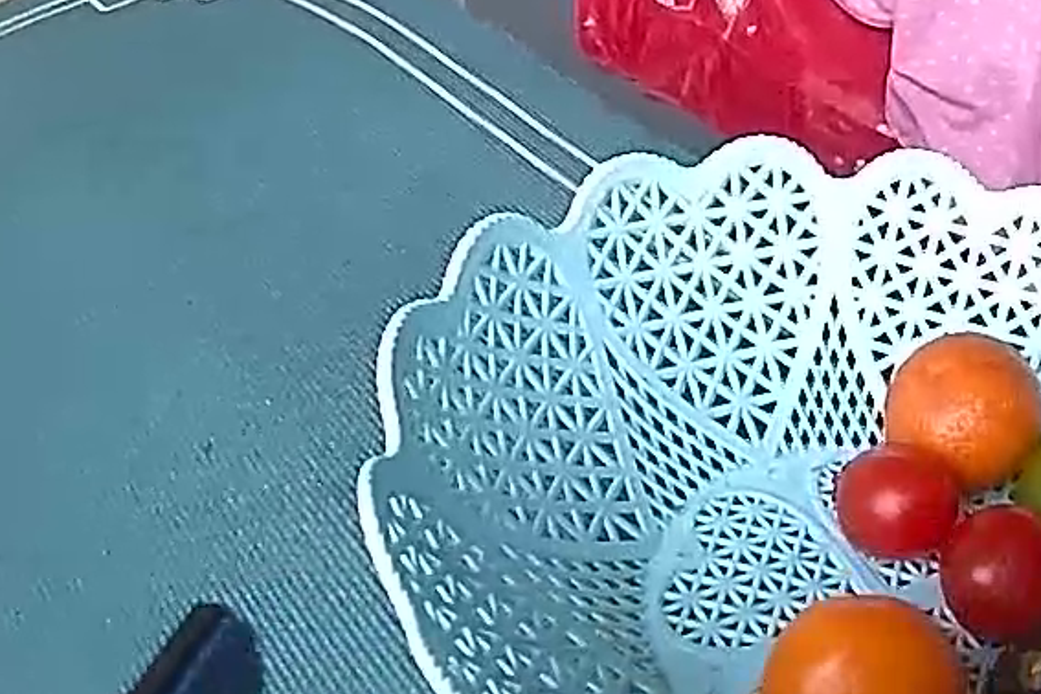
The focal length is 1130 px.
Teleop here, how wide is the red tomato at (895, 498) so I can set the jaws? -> 2.7 centimetres.
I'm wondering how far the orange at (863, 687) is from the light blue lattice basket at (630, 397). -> 10.1 centimetres.
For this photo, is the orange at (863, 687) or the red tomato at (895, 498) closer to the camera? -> The orange.
